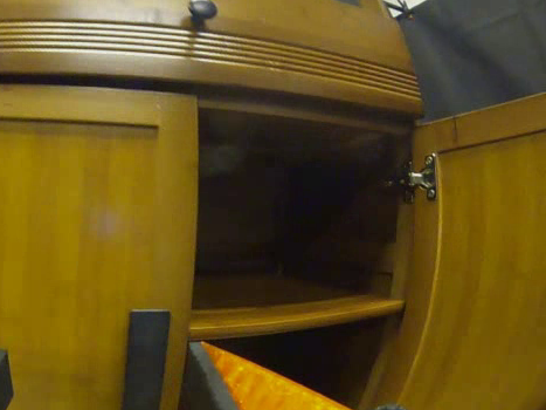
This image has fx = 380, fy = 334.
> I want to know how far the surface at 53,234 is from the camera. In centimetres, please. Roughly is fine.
24 cm
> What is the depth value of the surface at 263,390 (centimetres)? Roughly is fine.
12 cm
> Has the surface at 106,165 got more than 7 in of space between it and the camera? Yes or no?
yes
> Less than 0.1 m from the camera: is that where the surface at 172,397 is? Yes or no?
no
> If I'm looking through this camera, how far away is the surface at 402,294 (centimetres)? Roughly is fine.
43 cm
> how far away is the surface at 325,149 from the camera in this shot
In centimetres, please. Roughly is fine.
51 cm
